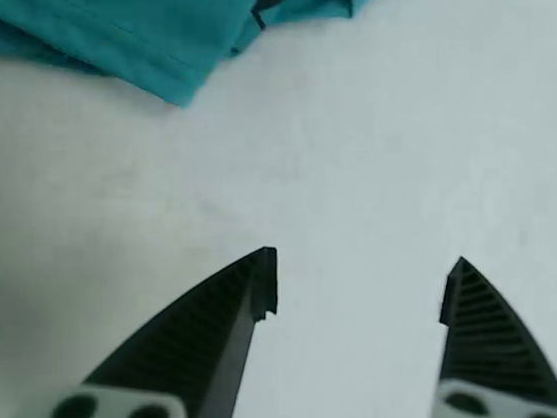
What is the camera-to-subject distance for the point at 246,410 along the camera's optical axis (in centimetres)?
24.8

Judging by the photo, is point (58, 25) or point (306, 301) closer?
point (58, 25)

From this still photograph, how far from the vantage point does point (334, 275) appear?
225 millimetres

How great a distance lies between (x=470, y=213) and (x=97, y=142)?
0.178 m

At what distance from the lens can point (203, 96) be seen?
0.670 feet

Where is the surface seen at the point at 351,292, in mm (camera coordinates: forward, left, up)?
(227, -37, -42)

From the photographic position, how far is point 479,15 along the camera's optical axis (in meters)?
0.189

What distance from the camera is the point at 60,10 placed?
185mm

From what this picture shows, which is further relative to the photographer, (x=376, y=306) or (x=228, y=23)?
(x=376, y=306)

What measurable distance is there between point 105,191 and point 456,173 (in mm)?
165

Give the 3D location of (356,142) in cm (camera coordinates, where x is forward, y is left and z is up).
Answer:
(20.6, -3.6, 3.1)

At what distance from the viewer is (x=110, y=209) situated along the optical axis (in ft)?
0.722

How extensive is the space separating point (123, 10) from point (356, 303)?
0.168 meters

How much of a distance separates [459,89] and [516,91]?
0.085ft

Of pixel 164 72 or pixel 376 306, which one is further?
pixel 376 306

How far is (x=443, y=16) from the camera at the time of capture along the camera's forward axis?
190 mm

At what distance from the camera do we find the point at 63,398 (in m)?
0.077

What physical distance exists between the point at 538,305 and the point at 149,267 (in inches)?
7.76

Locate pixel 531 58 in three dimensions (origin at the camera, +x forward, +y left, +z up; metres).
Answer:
(0.193, -0.112, 0.066)

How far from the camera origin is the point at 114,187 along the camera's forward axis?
0.217m

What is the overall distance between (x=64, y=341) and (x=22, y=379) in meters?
0.034
